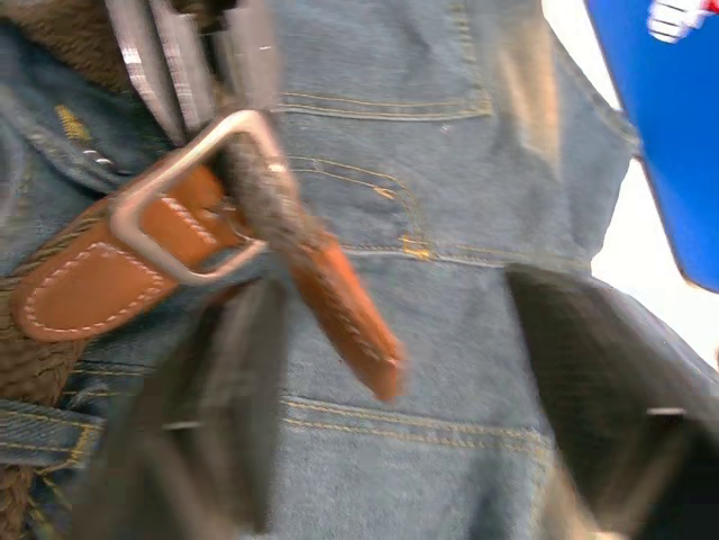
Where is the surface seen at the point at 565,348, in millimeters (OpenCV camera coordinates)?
(35, 14, 74)

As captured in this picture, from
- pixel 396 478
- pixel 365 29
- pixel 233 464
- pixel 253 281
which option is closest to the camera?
pixel 233 464

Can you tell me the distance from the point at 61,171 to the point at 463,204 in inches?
7.24

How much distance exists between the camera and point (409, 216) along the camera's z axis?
0.732ft

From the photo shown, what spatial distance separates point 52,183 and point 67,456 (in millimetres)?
77

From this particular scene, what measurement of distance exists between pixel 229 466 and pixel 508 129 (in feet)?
0.89

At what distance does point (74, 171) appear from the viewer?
0.441ft

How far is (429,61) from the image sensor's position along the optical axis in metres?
0.27

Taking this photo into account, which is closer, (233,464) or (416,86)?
(233,464)

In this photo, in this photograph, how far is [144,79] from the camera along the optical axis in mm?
105

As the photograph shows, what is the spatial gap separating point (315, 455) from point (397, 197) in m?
0.12

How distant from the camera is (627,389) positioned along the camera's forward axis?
6.2 centimetres

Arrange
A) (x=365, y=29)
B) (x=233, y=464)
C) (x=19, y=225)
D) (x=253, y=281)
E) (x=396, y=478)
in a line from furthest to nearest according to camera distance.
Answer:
1. (x=365, y=29)
2. (x=396, y=478)
3. (x=19, y=225)
4. (x=253, y=281)
5. (x=233, y=464)

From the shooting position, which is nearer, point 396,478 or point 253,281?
point 253,281

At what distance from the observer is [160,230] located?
10.1 centimetres

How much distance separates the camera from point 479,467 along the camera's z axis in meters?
0.20

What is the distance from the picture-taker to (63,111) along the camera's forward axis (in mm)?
140

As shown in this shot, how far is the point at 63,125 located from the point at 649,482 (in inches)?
6.67

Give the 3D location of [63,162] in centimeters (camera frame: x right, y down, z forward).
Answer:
(-8.9, -3.1, 13.3)

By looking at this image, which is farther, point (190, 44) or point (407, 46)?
point (407, 46)

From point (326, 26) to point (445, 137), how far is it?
8.8 cm

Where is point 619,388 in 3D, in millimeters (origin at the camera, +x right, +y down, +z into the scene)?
(37, 18, 63)

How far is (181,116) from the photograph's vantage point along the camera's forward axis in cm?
11.2
